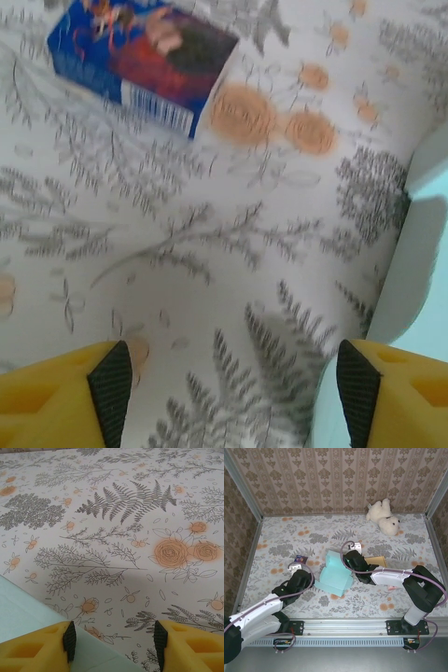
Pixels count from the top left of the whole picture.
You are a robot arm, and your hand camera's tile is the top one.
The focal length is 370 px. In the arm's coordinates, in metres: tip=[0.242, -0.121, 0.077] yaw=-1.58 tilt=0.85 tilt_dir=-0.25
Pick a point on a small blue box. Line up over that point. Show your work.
Small blue box: pixel (145, 65)
Where the gripper would land: (194, 359)
Error right in the image: about -0.029 m
Error up in the image: about 0.122 m
Image right, in the arm's axes = (cos(yaw), sin(yaw)) = (cos(-1.58), sin(-1.58)) = (-0.009, -1.000)
Image up, in the arm's axes = (-sin(yaw), cos(yaw)) = (1.000, -0.009)
Move = error right * image right + error up * image up = -0.029 * (-0.009, -1.000) + 0.122 * (1.000, -0.009) = (0.122, 0.028) m
Goal = tip + move = (0.242, -0.121) + (0.122, 0.028) = (0.364, -0.093) m
Length of the move = sqrt(0.122^2 + 0.028^2) = 0.125 m
Lined up before moving (within 0.02 m)? 0.125 >= 0.02, so no
